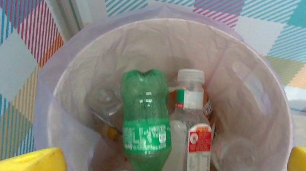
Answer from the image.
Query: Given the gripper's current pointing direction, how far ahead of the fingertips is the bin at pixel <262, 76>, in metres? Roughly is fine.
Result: around 0.19 m
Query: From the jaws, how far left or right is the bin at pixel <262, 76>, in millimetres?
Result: right by 114 mm
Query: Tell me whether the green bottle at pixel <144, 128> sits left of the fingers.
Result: yes
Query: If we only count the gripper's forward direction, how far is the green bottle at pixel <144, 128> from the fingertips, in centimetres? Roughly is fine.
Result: around 14 cm
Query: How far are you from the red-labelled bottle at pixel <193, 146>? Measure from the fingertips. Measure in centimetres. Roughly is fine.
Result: around 21 cm
